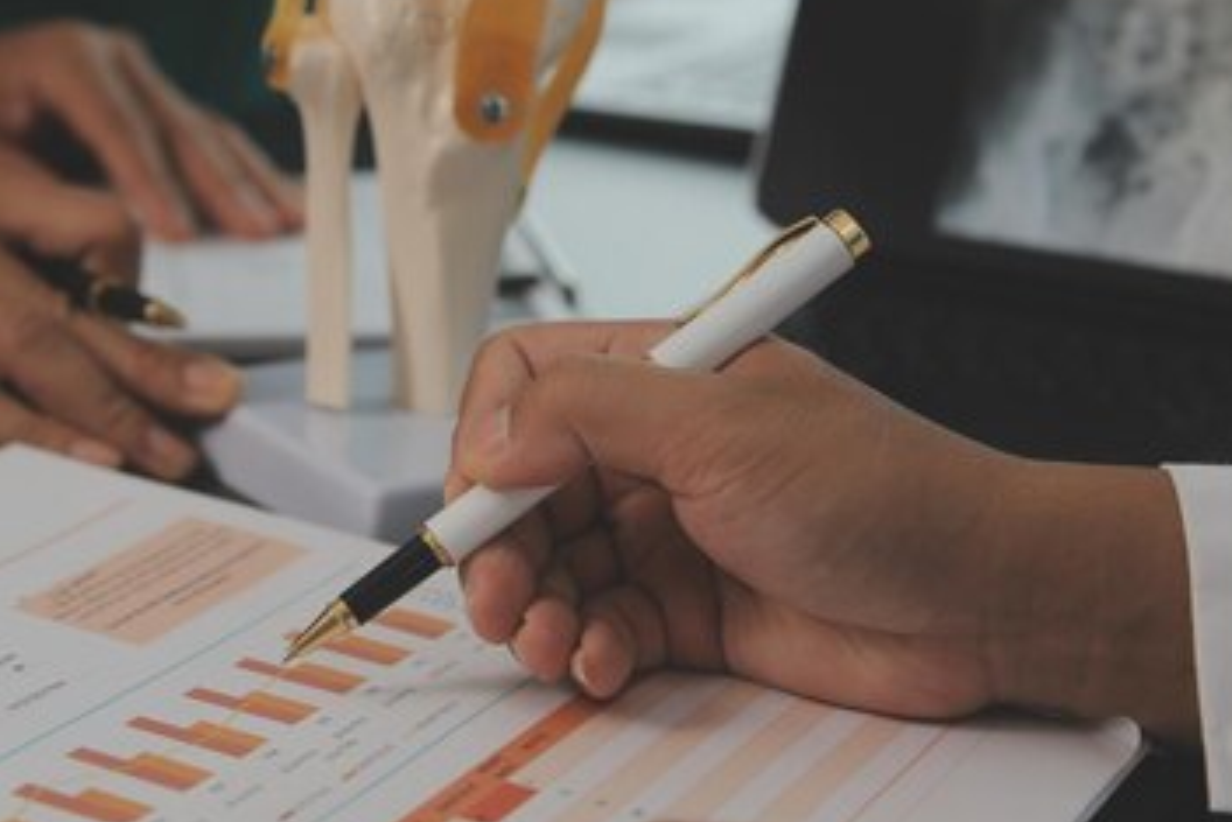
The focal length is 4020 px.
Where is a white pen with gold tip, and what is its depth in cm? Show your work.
Pixel: (684, 344)
Edges: (285, 659), (859, 225)
Span in pixels = sqrt((859 - 285)^2 + (659 - 225)^2) = 720 px
Physical span: about 14.2 cm
Depth = focal length * physical span / span in pixels = 4020 * 14.2 / 720 = 79.3 cm
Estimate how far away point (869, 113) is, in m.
1.075
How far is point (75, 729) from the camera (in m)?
0.753
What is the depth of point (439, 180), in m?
0.945
